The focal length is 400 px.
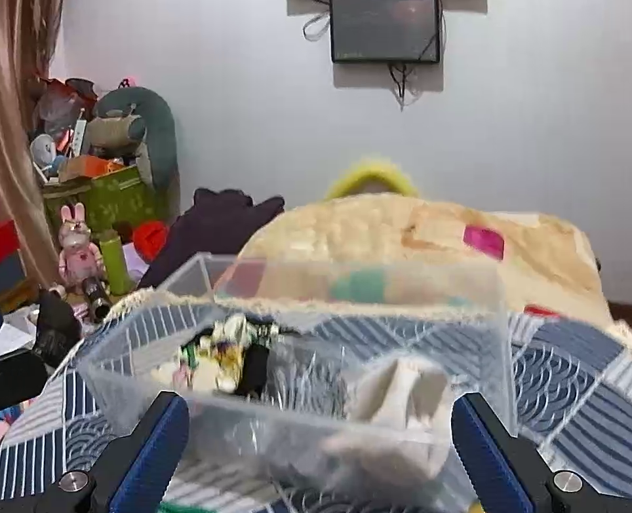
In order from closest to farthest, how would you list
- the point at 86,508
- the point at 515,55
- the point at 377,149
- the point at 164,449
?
1. the point at 86,508
2. the point at 164,449
3. the point at 515,55
4. the point at 377,149

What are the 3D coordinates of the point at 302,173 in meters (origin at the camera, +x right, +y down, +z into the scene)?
(-0.057, -0.352, 1.693)

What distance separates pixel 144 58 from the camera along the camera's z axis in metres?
1.666

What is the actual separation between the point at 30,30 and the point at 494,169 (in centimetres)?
229.1

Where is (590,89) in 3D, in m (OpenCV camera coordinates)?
(1.026, -0.664, 1.185)

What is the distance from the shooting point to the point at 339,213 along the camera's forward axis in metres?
0.854

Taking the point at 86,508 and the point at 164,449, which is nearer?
the point at 86,508

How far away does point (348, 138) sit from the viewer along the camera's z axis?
1.577m

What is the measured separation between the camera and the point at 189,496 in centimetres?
21.3

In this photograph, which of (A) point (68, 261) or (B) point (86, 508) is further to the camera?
(A) point (68, 261)

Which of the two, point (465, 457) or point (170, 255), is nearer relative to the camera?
point (465, 457)

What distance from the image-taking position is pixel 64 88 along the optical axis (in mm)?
1613

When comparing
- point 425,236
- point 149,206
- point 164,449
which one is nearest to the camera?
point 164,449

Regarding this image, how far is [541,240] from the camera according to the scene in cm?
74.7

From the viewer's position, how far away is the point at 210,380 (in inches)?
8.80

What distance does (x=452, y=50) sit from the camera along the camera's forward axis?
1.317 metres

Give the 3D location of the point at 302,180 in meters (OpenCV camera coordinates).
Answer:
(-0.057, -0.324, 1.708)

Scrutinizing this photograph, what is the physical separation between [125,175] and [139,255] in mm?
595

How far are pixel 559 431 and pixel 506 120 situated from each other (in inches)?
56.15

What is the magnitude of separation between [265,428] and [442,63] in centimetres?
150.1

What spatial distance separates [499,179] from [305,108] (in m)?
0.818

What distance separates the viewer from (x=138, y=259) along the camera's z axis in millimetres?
1159

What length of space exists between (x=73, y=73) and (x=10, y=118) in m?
0.568
